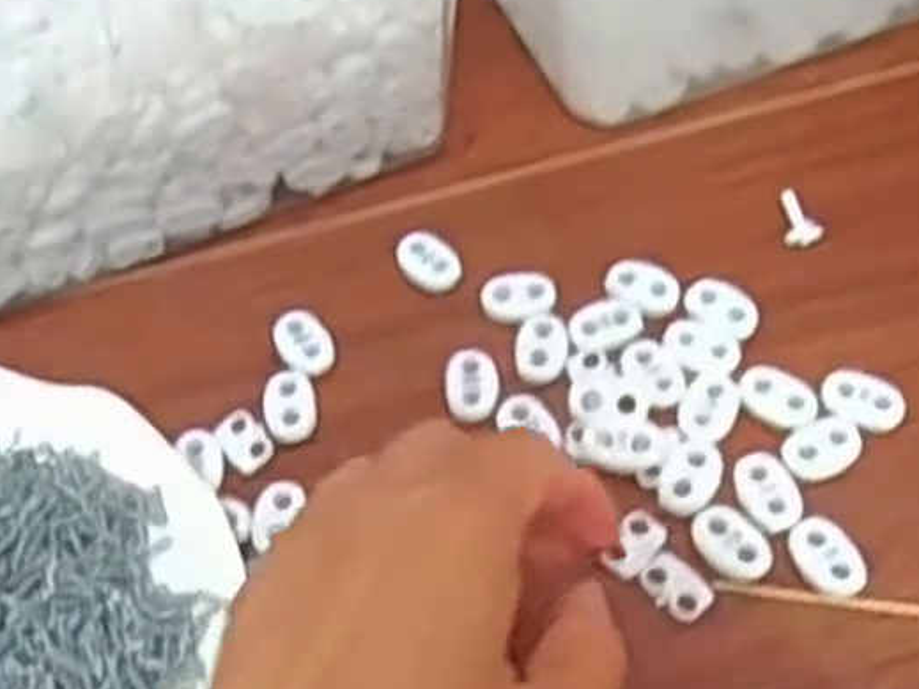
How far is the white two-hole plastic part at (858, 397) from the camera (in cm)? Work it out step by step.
Edges: (824, 379), (904, 420)
True size ≈ 2.6 cm
Size in the image = √((904 - 824)² + (420 - 379)²) = 90 px
Focal length ≈ 1400 px
Depth = focal length · true size / size in the image = 1400 · 2.6 / 90 = 40.4 cm
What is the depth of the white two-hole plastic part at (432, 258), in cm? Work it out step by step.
Edges: (396, 262), (461, 262)
True size ≈ 2.1 cm
Size in the image = 461 - 396 = 65 px
Depth = focal length · true size / size in the image = 1400 · 2.1 / 65 = 45.2 cm
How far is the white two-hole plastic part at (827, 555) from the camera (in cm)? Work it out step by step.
Edges: (804, 518), (854, 596)
True size ≈ 2.4 cm
Size in the image = √((854 - 804)² + (596 - 518)²) = 93 px
Depth = focal length · true size / size in the image = 1400 · 2.4 / 93 = 36.1 cm
